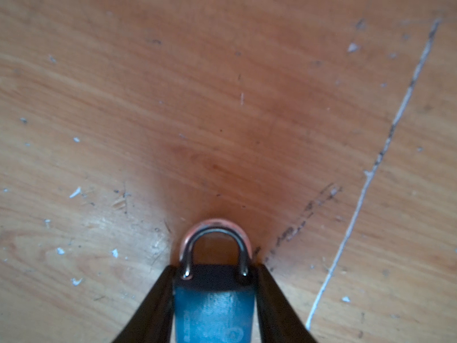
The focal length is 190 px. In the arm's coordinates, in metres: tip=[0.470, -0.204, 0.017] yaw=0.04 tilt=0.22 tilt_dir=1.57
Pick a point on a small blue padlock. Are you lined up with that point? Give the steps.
Small blue padlock: pixel (213, 289)
Where the gripper would land: (211, 276)
Offset right in the picture ~ 0.000 m
Offset up in the picture ~ 0.004 m
Picture right, in the arm's axes = (cos(yaw), sin(yaw)) = (cos(0.04), sin(0.04)) = (0.999, 0.040)
Picture up, in the arm's axes = (-sin(yaw), cos(yaw)) = (-0.040, 0.999)
Move = offset right * picture right + offset up * picture up = 0.000 * (0.999, 0.040) + 0.004 * (-0.040, 0.999) = (0.000, 0.004) m
Target = tip + move = (0.470, -0.204) + (0.000, 0.004) = (0.470, -0.200) m
Length of the move = sqrt(0.000**2 + 0.004**2) = 0.004 m
Lined up (within 0.02 m)? 0.004 < 0.02, so yes
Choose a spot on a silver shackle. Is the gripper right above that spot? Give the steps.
Silver shackle: pixel (211, 225)
Where the gripper would land: (211, 276)
Offset right in the picture ~ 0.000 m
Offset up in the picture ~ 0.027 m
Picture right, in the arm's axes = (cos(yaw), sin(yaw)) = (cos(0.04), sin(0.04)) = (0.999, 0.040)
Picture up, in the arm's axes = (-sin(yaw), cos(yaw)) = (-0.040, 0.999)
Move = offset right * picture right + offset up * picture up = 0.000 * (0.999, 0.040) + 0.027 * (-0.040, 0.999) = (-0.001, 0.027) m
Target = tip + move = (0.470, -0.204) + (-0.001, 0.027) = (0.469, -0.177) m
Length of the move = sqrt((-0.001)**2 + 0.027**2) = 0.027 m
Lined up (within 0.02 m)? 0.027 >= 0.02, so no
